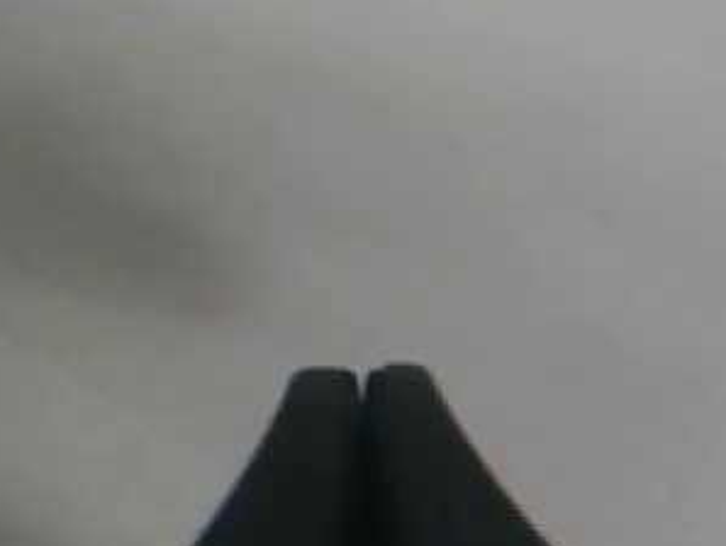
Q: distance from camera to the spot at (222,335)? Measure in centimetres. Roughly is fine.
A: 16
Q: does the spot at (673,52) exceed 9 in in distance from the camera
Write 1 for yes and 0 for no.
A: 0
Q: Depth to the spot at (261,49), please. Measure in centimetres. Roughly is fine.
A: 16
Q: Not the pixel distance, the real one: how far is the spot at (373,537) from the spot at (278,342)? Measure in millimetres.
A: 62
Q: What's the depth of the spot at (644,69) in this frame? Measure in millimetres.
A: 138
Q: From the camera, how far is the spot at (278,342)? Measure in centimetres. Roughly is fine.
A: 16
